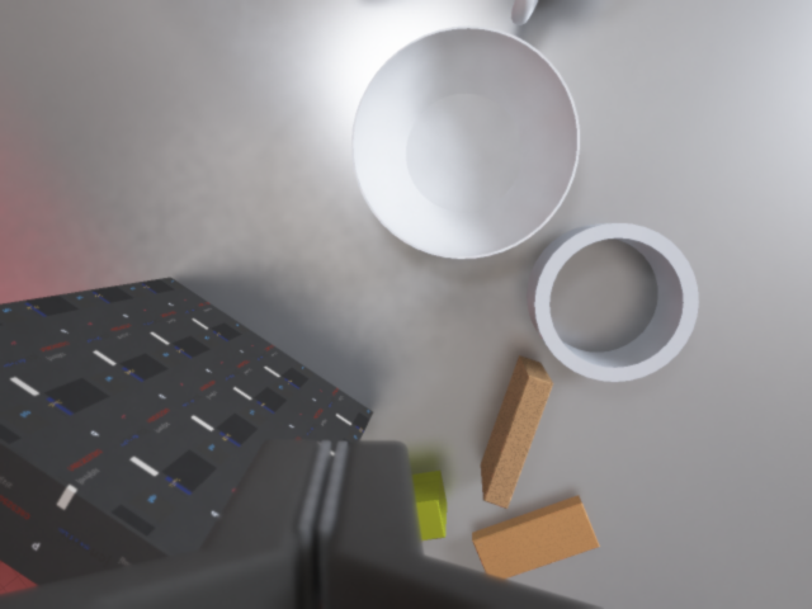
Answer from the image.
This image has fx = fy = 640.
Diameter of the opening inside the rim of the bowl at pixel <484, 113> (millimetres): 129
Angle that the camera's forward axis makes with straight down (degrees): 8
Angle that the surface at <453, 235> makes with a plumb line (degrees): 39
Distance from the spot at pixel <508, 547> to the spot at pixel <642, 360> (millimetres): 158
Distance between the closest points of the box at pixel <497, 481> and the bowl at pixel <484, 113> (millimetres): 72
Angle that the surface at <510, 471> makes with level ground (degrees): 0
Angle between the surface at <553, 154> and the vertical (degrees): 36
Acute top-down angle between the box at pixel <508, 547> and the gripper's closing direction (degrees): 23
